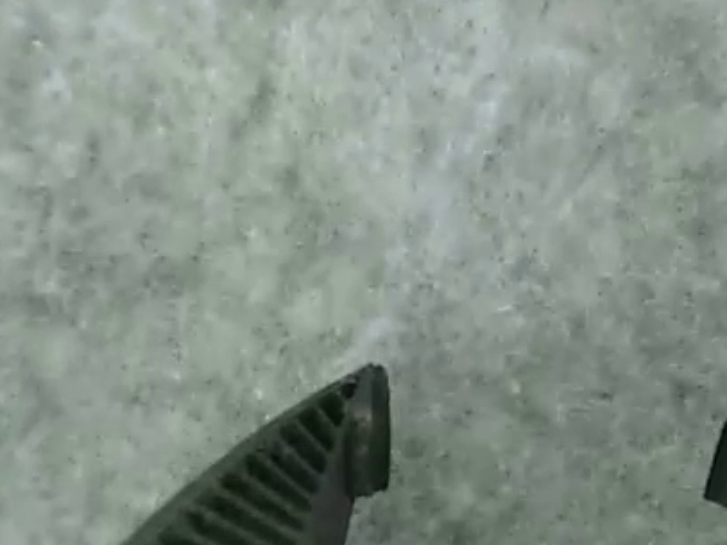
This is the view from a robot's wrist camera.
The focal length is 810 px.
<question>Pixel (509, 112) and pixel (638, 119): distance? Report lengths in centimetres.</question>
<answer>about 2.4 centimetres</answer>
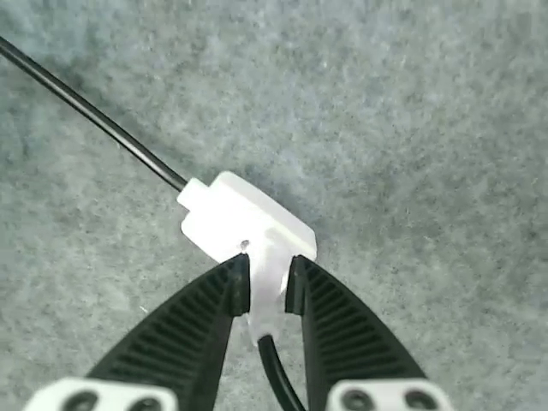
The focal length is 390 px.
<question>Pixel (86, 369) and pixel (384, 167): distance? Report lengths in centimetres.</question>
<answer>about 17.5 centimetres</answer>
